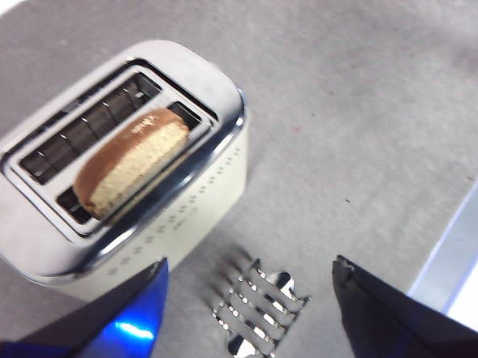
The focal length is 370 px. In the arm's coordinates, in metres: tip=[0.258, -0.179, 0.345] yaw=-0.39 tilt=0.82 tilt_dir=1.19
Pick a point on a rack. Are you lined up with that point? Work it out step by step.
Rack: at (260, 308)
Where the gripper would land if lowered straight down: (255, 346)
Offset right in the image ≈ 0.007 m
Offset up in the image ≈ 0.043 m
Image right, in the arm's axes = (cos(yaw), sin(yaw)) = (cos(-0.39), sin(-0.39)) = (0.925, -0.380)
Image up, in the arm's axes = (-sin(yaw), cos(yaw)) = (0.380, 0.925)
Move = offset right × image right + offset up × image up = 0.007 × (0.925, -0.380) + 0.043 × (0.380, 0.925) = (0.023, 0.037) m
Target = tip + move = (0.258, -0.179) + (0.023, 0.037) = (0.281, -0.142) m
Length of the move = √(0.023² + 0.037²) = 0.044 m
Lined up (within 0.02 m)? 0.044 ≥ 0.02, so no
